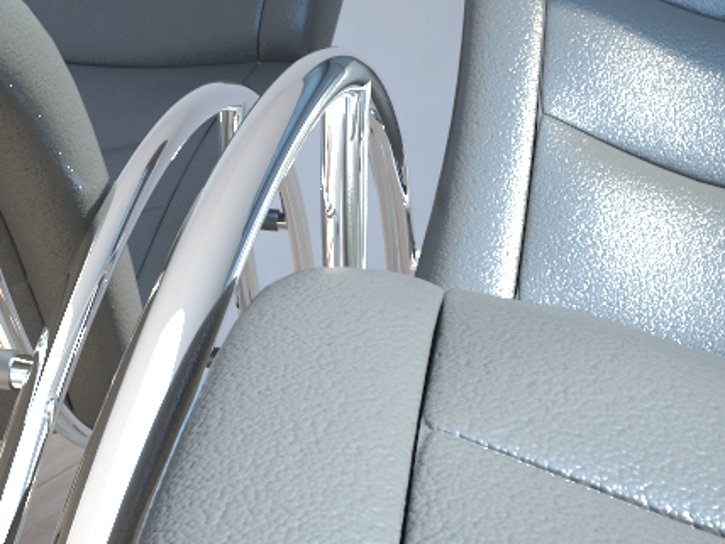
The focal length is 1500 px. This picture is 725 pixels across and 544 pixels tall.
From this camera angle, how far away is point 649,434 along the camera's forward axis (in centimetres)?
50

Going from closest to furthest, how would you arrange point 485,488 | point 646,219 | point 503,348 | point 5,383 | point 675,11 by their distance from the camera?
point 485,488, point 503,348, point 5,383, point 646,219, point 675,11

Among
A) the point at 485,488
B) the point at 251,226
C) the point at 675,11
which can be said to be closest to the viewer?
the point at 485,488

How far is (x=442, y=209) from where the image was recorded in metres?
1.33

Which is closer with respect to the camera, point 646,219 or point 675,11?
point 646,219

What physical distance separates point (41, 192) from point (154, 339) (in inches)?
26.1

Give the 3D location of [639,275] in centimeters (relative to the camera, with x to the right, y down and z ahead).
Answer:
(24, 0, 131)

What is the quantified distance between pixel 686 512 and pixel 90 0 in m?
1.98

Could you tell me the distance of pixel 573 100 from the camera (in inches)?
55.0

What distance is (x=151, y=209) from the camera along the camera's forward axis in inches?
74.8

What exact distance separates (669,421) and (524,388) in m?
0.05

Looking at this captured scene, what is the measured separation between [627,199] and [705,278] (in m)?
0.10

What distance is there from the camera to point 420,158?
410 centimetres

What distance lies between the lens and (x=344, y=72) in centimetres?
93

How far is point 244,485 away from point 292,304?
14 centimetres

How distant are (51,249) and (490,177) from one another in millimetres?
389

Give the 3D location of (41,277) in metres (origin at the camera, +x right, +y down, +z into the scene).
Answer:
(-0.29, 0.00, 1.34)

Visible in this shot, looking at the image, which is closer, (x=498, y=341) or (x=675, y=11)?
(x=498, y=341)

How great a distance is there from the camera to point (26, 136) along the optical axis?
1158mm

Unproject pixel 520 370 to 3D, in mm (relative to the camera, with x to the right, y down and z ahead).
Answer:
(55, 34, 523)

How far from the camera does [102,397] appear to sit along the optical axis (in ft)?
4.90

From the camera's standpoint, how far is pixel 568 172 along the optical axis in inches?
53.1
